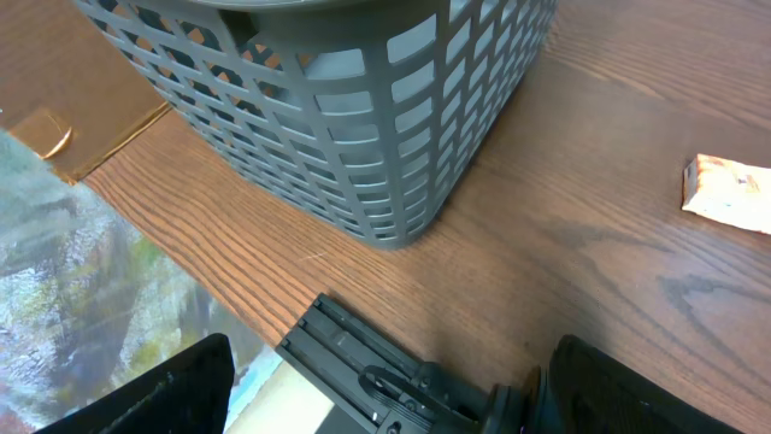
gripper advance to level with the black rail at pixel (398,374): 0.146 m.
the basket at pixel (360,109) vertical offset from gripper line, tool frame: Up 0.037 m.
the basket at pixel (360,109) distance from lens: 0.187 m.
